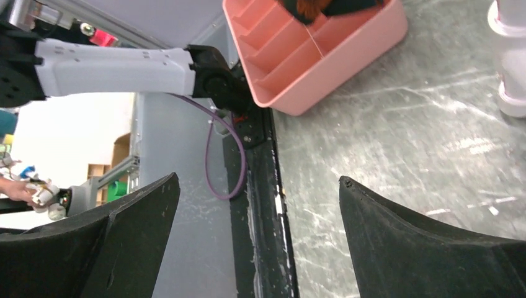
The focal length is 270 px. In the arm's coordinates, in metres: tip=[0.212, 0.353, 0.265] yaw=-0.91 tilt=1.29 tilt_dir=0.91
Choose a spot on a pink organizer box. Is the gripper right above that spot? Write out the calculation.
Pink organizer box: at (296, 66)
Where the gripper would land: (394, 213)
Error right in the picture ≈ -0.101 m
Error up in the picture ≈ 0.229 m
Picture right, in the arm's axes = (cos(yaw), sin(yaw)) = (cos(-0.91), sin(-0.91)) = (0.614, -0.790)
Picture up, in the arm's axes = (-sin(yaw), cos(yaw)) = (0.790, 0.614)
Move = error right × picture right + error up × picture up = -0.101 × (0.614, -0.790) + 0.229 × (0.790, 0.614) = (0.119, 0.220) m
Target = tip + move = (0.212, 0.353) + (0.119, 0.220) = (0.331, 0.573) m
Distance to move = √(0.119² + 0.220²) = 0.250 m
Lined up (within 0.02 m)? 0.250 ≥ 0.02, so no
